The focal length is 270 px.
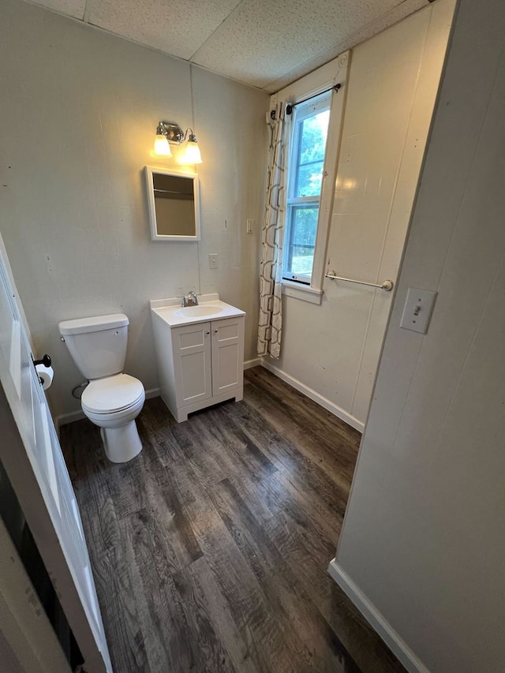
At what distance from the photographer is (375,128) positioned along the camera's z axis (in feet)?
5.28

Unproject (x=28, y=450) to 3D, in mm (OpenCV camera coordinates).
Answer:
(-372, 190, 453)

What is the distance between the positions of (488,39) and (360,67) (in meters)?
1.48

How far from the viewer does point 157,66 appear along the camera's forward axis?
1770mm

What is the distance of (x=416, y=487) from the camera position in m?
0.84

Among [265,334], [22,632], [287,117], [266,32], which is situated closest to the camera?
[22,632]

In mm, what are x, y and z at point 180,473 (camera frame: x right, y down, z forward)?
(-442, 841, 1674)

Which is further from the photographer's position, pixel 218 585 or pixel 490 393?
pixel 218 585

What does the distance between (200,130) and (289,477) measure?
2.49m

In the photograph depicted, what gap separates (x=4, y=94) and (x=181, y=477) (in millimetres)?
2300

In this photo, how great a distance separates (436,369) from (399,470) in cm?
37

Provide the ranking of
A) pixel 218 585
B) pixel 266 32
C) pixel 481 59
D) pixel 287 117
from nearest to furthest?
pixel 481 59
pixel 218 585
pixel 266 32
pixel 287 117

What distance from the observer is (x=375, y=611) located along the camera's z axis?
1041 millimetres

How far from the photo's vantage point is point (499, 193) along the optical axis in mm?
574

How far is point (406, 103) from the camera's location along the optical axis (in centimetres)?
146

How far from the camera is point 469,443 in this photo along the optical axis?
0.70 metres

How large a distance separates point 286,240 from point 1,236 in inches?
77.2

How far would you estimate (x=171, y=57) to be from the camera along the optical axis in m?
1.80

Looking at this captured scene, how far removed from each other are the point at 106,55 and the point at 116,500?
8.42 ft

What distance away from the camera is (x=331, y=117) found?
1816 millimetres

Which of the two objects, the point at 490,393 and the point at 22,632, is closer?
the point at 22,632

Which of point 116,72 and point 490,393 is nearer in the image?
point 490,393

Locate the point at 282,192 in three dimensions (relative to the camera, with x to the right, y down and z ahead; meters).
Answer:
(0.24, -1.19, 2.25)
